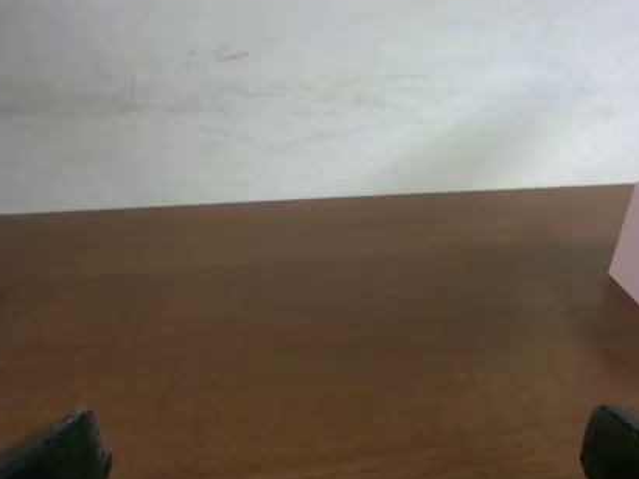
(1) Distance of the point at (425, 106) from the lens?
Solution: 59.2 centimetres.
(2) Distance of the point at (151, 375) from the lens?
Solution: 36.3 centimetres.
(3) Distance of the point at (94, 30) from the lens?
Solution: 53.7 centimetres.
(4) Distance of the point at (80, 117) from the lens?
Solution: 57.7 centimetres.
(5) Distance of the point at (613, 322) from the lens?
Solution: 39.3 centimetres.
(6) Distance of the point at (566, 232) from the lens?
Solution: 53.6 centimetres.
